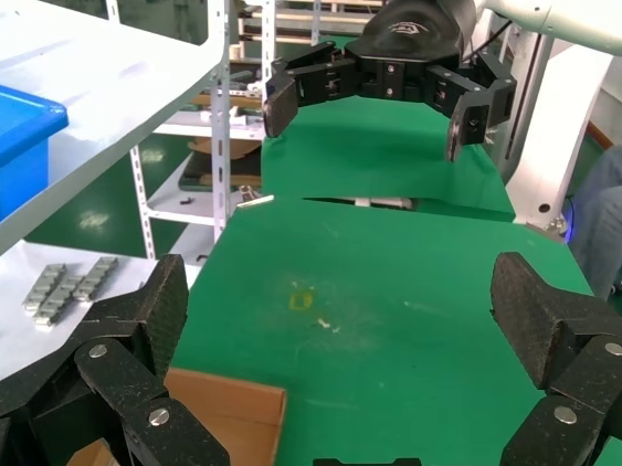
In camera coordinates, the cardboard box at (223, 409) has a depth of 51.4 cm.
The distance between the camera and the point at (102, 114) comes out to 49.5 cm.
As the crow flies, the point at (185, 176) to the cardboard box at (223, 409) is 157.1 cm.
The depth at the point at (185, 176) is 196.6 cm.
The Euclidean distance from the point at (43, 434) to the point at (42, 199) measures 30.5 cm.
The actual distance between the point at (404, 122) and the point at (275, 384) is close to 100.8 cm.
Between the point at (42, 199) and the point at (272, 186), the one lying at greater depth is the point at (272, 186).
